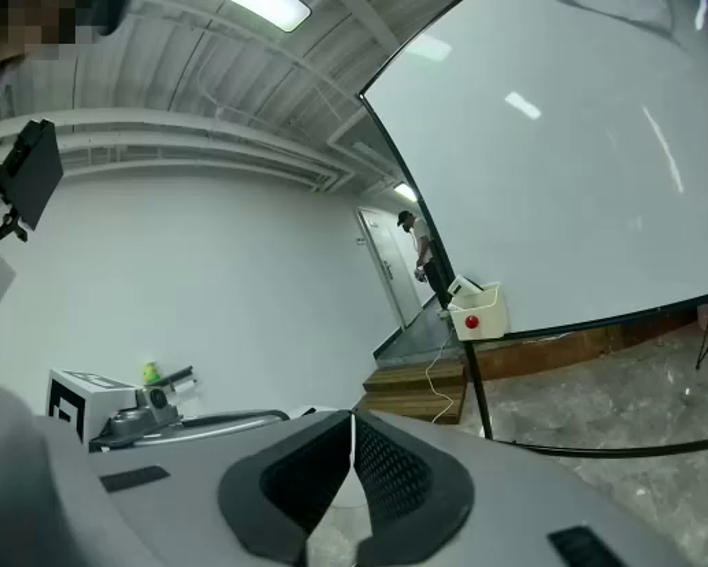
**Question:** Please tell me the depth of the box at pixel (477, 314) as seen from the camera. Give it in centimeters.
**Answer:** Looks like 43.0 cm.

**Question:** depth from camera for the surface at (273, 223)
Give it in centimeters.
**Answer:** Estimated at 184.9 cm.

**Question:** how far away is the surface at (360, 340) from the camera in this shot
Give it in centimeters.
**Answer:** I'd estimate 221.1 cm.

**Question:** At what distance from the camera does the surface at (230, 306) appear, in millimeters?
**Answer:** Roughly 1289 mm from the viewpoint.

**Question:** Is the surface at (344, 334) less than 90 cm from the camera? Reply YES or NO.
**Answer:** NO

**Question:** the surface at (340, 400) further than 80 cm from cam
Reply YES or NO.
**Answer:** YES

